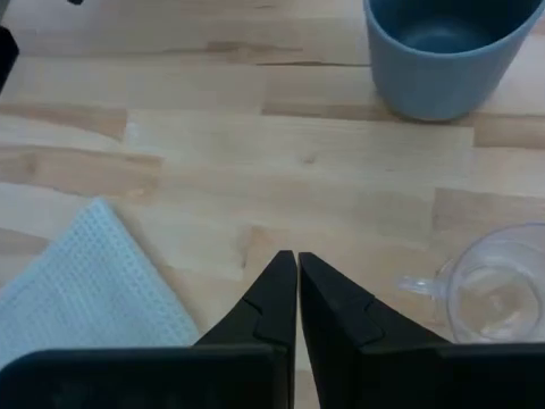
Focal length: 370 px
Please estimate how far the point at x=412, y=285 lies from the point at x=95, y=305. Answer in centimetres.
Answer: 23.4 centimetres
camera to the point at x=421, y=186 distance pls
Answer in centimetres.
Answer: 24.8 centimetres
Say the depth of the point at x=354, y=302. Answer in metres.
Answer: 0.074 metres
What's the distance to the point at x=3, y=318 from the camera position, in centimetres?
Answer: 30.8 centimetres
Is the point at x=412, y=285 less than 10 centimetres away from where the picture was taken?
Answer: no
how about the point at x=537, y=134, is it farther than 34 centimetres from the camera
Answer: no
